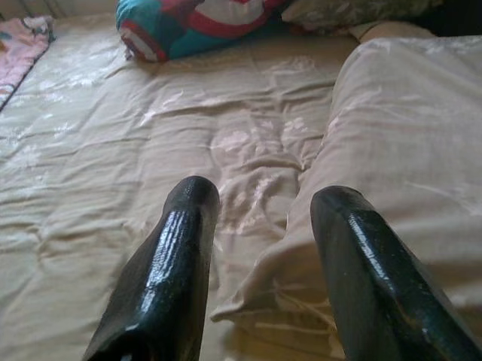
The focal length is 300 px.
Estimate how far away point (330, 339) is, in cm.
30.2
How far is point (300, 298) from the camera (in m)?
0.303
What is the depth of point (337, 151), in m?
0.375
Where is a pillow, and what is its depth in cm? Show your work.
Location: (327, 15)
Opposite edges: (282, 15), (418, 15)
Span in pixels = 418 - 282 = 136 px
Actual span ~ 35.7 cm
Depth = focal length * actual span / span in pixels = 300 * 35.7 / 136 = 78.8 cm
